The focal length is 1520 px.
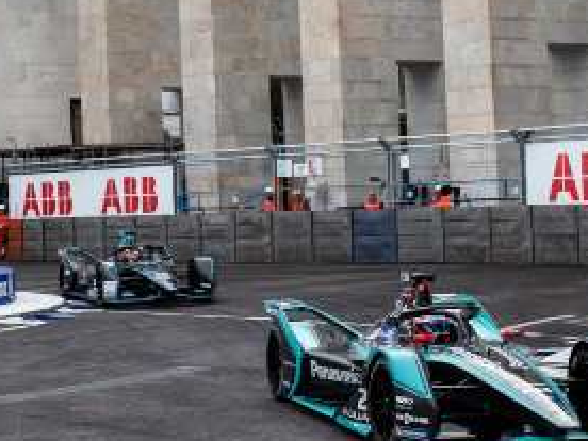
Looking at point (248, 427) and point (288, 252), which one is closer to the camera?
point (248, 427)

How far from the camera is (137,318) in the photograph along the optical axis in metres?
21.4

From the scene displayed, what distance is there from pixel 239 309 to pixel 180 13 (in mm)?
26400

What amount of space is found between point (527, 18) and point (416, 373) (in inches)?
1127

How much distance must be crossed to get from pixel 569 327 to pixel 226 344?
4068 mm

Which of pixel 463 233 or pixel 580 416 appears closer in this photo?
pixel 580 416

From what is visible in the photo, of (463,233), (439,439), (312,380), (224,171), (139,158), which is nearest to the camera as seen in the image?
(439,439)

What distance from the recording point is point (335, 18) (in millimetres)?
41259

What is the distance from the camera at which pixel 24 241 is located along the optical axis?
1603 inches

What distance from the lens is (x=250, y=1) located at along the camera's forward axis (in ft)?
152

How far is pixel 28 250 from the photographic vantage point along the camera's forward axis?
40547 millimetres

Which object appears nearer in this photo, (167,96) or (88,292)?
(88,292)

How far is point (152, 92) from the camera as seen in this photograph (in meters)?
51.1

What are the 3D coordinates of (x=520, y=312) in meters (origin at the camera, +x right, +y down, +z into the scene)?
(2.97, 1.20, 19.99)

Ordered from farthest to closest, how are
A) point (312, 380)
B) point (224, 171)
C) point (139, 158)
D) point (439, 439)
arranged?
1. point (224, 171)
2. point (139, 158)
3. point (312, 380)
4. point (439, 439)

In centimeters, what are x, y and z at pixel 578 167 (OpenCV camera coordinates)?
(510, -96, 2732)

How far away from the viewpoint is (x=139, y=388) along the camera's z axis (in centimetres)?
1452

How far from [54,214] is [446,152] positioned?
34.1ft

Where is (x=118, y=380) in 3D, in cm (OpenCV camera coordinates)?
(-175, 159, 1522)

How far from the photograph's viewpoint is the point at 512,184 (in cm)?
3475

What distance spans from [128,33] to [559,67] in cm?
1651

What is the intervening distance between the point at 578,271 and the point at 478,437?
51.3 ft

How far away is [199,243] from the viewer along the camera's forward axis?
35.3 m
